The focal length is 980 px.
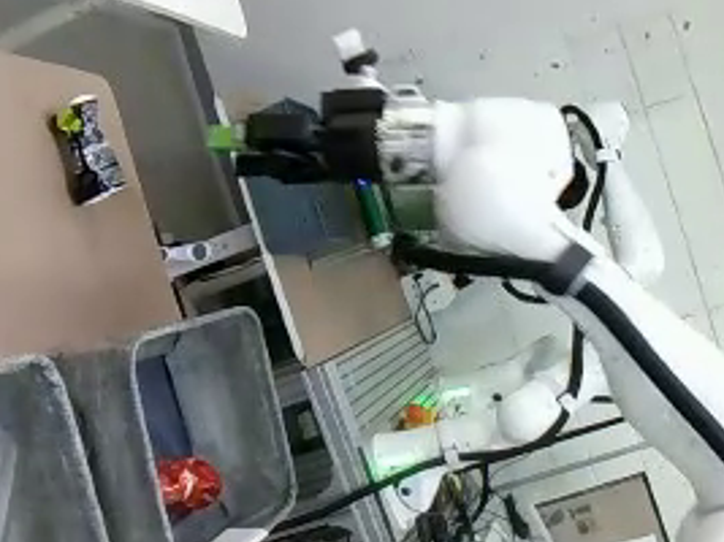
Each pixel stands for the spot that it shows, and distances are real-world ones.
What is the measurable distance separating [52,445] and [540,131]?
513 millimetres

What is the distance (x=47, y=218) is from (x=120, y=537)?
32.5 centimetres

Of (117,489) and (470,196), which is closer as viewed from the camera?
(117,489)

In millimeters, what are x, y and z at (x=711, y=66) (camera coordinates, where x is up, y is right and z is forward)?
(713, 1162, 3140)

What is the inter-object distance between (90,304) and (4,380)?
281 millimetres

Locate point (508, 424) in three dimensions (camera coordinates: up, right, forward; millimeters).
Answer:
(-304, 292, 1933)

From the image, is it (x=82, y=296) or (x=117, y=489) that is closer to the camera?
(x=117, y=489)

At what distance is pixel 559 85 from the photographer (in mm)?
3276

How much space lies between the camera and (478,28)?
10.898 feet

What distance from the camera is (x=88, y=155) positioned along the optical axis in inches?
38.22

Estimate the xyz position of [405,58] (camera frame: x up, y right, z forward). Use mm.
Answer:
(748, 144, 3402)

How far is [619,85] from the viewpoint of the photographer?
322.3 cm

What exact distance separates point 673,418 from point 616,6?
8.955 ft

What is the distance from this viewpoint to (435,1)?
10.983 feet

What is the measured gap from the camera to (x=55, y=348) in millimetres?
875

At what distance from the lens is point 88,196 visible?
0.97m

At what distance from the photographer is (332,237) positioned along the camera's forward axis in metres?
1.98

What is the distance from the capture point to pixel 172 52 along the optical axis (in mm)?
3324

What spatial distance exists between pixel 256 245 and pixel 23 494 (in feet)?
4.12

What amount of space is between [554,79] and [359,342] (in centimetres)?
152.9
